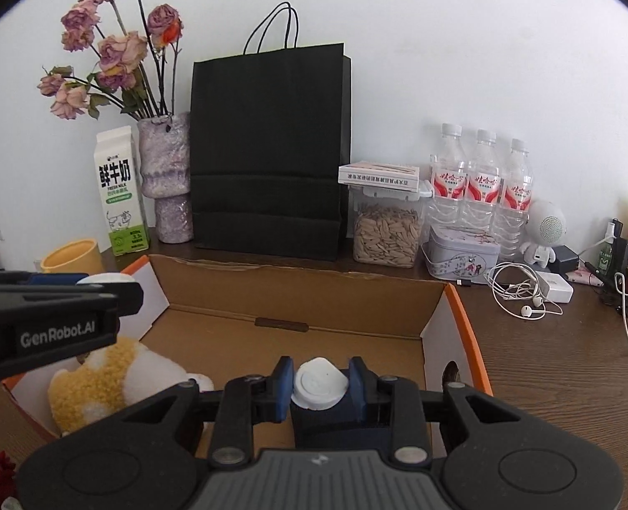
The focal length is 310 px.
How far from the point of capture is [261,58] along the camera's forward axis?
397 millimetres

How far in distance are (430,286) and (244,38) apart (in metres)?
0.54

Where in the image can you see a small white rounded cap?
[319, 384]

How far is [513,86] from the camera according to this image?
0.40 meters

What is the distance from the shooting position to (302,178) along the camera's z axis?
1.456 feet

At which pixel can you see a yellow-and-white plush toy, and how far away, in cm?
(99, 382), 17.4 cm

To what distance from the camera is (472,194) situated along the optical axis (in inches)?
17.90

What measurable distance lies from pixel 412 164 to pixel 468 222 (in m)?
0.14

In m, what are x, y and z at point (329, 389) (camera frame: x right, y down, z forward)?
(0.006, 0.054, 0.116)

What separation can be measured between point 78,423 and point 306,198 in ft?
1.30

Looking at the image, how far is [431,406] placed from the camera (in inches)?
3.16

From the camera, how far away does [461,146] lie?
44.9 cm

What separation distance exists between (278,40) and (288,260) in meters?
0.40

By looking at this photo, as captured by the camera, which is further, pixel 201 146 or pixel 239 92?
pixel 201 146

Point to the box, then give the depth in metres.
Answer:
(304,290), 0.303 metres

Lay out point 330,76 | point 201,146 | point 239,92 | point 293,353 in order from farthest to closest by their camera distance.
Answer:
point 201,146 → point 239,92 → point 330,76 → point 293,353

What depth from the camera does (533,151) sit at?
0.43m

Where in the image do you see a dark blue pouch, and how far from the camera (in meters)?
(333,424), 0.171 meters

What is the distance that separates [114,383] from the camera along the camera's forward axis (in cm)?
17.9

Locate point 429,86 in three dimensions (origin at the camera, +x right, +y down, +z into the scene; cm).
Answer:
(19.0, -29.1, 44.4)

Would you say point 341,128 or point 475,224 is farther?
point 475,224
